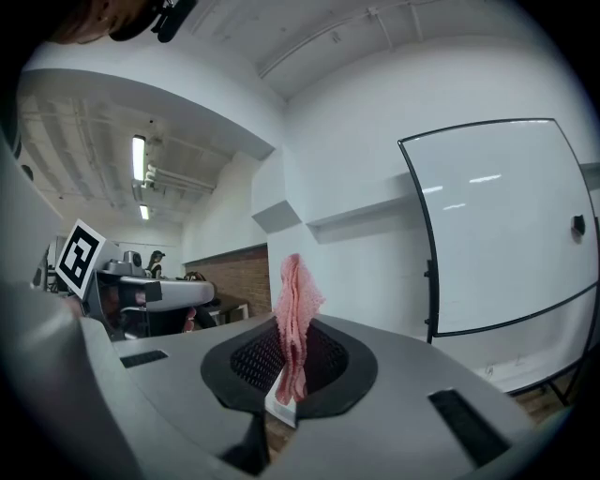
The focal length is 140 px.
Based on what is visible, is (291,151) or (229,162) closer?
(291,151)

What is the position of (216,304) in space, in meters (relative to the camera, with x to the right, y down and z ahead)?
(-0.991, 0.734, 1.439)

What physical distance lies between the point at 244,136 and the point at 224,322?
1.790 metres

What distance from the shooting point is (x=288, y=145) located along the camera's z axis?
3.841 feet

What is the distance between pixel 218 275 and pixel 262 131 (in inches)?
88.83

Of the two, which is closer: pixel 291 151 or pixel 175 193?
pixel 291 151

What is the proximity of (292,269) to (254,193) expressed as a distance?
1.158 meters

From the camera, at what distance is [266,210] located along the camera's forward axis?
101.9 centimetres

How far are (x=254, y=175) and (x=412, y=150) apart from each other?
1161 millimetres

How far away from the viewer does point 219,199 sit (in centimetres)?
216.4

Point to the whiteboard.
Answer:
[498,225]

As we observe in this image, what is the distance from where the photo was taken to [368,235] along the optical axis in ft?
2.903

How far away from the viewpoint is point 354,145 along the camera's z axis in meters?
0.817

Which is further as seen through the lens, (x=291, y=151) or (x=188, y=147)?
(x=188, y=147)

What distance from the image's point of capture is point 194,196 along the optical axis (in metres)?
3.003

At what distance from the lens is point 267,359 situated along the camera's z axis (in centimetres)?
8.0

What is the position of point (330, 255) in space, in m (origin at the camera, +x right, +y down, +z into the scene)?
(0.222, 0.104, 1.041)

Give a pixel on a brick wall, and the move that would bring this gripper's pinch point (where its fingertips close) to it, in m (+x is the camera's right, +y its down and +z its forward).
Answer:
(246, 273), offset (-0.695, 0.354, 1.627)

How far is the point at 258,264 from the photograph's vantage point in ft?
5.216
